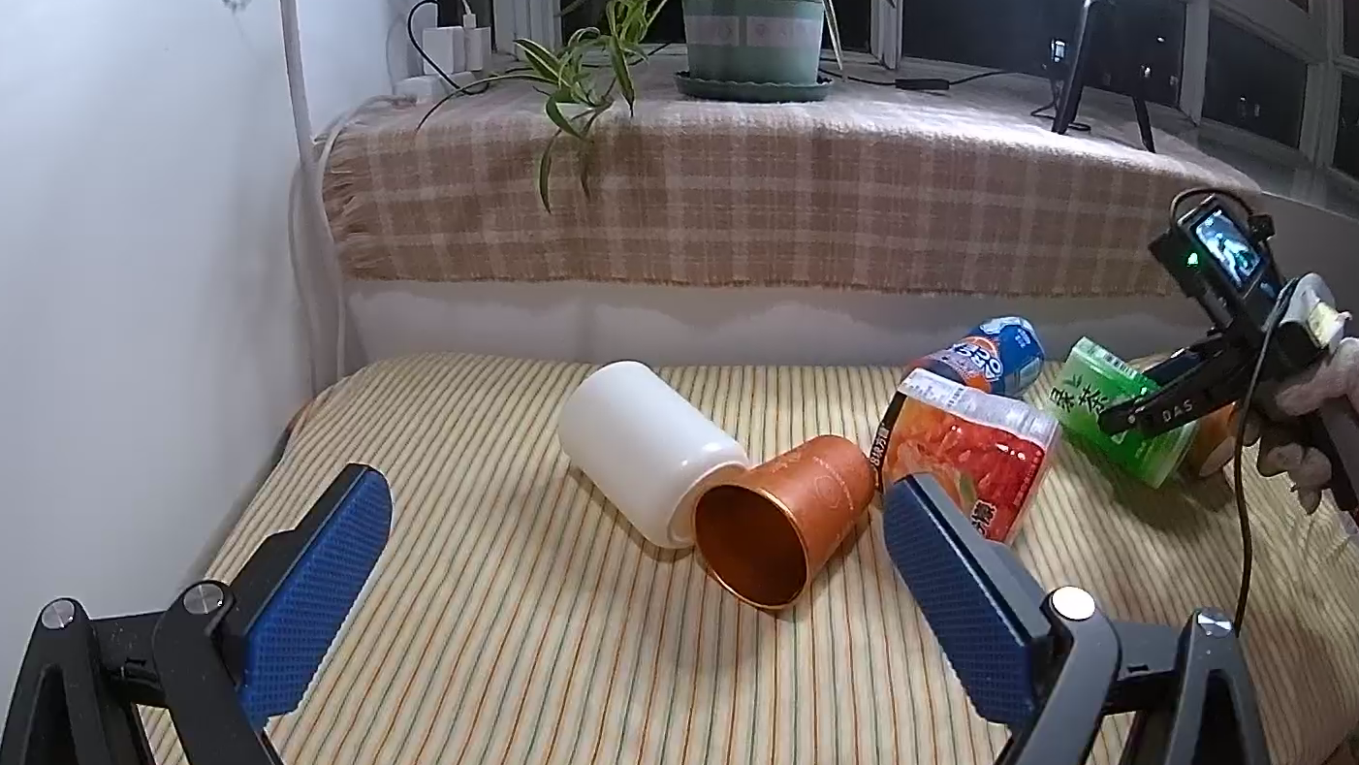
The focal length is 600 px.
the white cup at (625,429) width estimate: 6.6 centimetres
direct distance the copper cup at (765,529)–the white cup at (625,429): 9.4 centimetres
